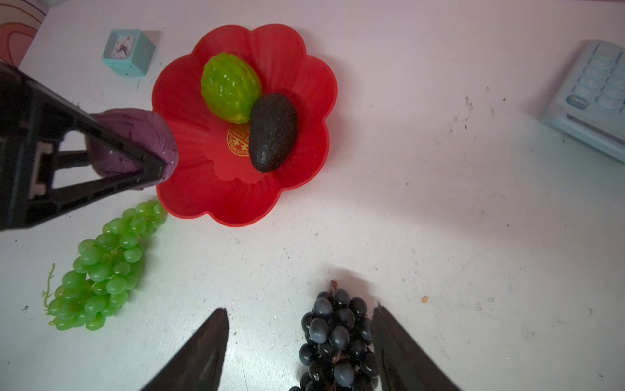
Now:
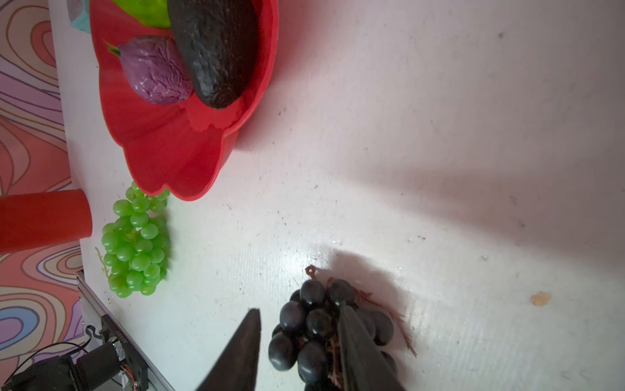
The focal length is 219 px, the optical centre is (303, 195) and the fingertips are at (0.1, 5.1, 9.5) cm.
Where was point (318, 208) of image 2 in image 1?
[316, 248]
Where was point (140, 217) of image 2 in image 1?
[133, 239]
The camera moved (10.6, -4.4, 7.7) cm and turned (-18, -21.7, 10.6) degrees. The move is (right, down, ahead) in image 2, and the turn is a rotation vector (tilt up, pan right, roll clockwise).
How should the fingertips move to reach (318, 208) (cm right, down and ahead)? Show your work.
Same point in image 1: (316, 248)
Lens distortion: small
With the camera's turn undone = (316, 248) rotated by (18, 21.7, -10.6) degrees = (408, 168)
Shift in x = 408 - 318 = 90 px
Pixels from centre = 408 - 303 = 105 px
Depth = (focal length * move right - pixels from centre * move ahead) / shift = (219 * 10.6 - 105 * 7.7) / 90 = (2321.4 - 808.5) / 90 = 1512.9 / 90 = 16.8 cm
Right of the camera = (x - centre x) * depth / focal length = (318 - 303) * 16.8 / 219 = 1.2 cm
Down from the camera = (y - centre y) * depth / focal length = (208 - 195) * 16.8 / 219 = 1.0 cm
Offset = (right, down, depth) - fingertips = (1.2, 1.0, 16.8) - (0.1, 5.1, 9.5) = (1.1, -4.1, 7.3) cm
Would the fingertips close on that exact spot? no
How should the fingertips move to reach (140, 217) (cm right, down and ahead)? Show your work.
Same point in image 1: (133, 239)
Lens distortion: small
With the camera's turn undone = (133, 239) rotated by (18, 21.7, -10.6) degrees = (245, 185)
Shift in x = 245 - 140 = 105 px
Pixels from centre = 245 - 303 = -58 px
Depth = (focal length * move right - pixels from centre * move ahead) / shift = (219 * 10.6 - (-58) * 7.7) / 105 = (2321.4 - (-446.6)) / 105 = 2768 / 105 = 26.4 cm
Right of the camera ~ -19.6 cm
Down from the camera ~ 2.5 cm
Offset = (right, down, depth) - fingertips = (-19.6, 2.5, 26.4) - (0.1, 5.1, 9.5) = (-19.7, -2.6, 16.9) cm
Would the fingertips close on that exact spot? no
